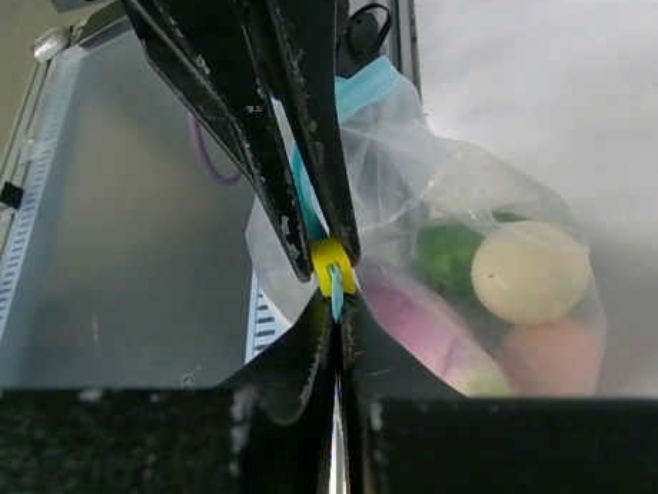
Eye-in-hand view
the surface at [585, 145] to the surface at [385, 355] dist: 14.0 inches.
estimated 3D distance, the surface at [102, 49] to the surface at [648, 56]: 27.4 inches.
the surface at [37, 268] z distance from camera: 24.8 inches.
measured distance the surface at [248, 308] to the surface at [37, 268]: 12.1 inches.
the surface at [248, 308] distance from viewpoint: 18.5 inches.
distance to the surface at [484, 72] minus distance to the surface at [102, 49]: -13.0 inches.
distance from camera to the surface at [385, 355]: 3.7 inches.
